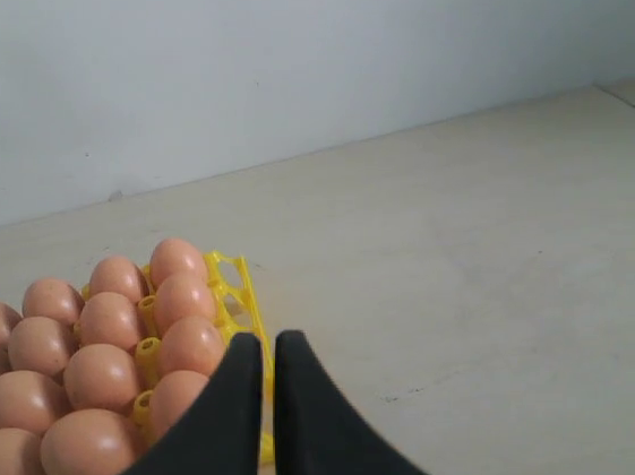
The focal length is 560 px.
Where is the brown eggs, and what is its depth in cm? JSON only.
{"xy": [104, 374], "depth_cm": 33.1}
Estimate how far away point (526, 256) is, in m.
0.426
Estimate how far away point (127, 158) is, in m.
0.674
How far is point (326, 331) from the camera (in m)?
0.408
